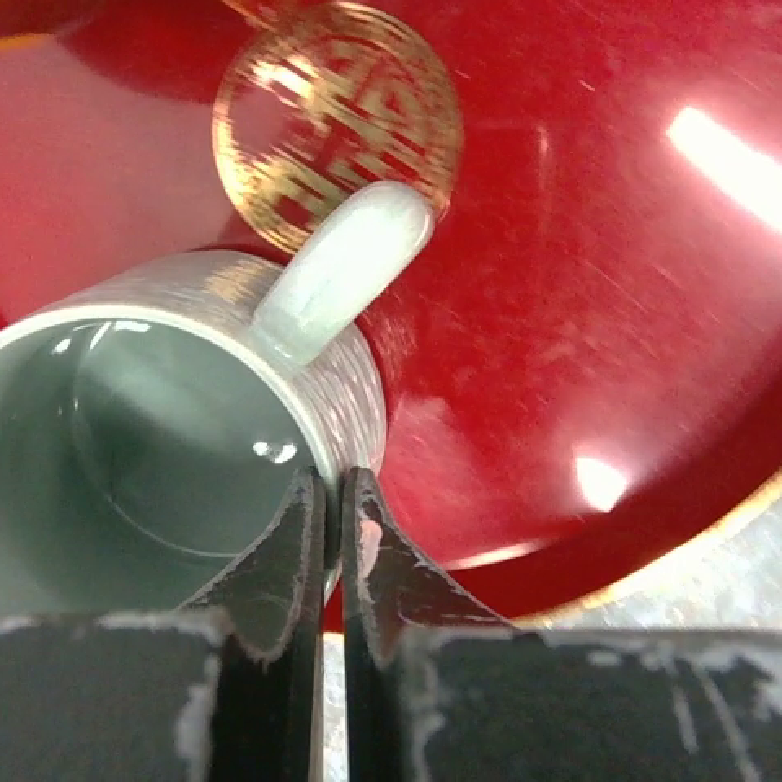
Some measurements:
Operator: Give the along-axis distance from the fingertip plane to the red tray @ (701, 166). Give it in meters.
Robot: Approx. 0.081 meters
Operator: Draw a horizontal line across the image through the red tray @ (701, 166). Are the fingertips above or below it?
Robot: Below
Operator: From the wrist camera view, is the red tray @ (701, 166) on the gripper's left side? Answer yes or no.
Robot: No
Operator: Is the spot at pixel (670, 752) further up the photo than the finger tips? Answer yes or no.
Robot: No
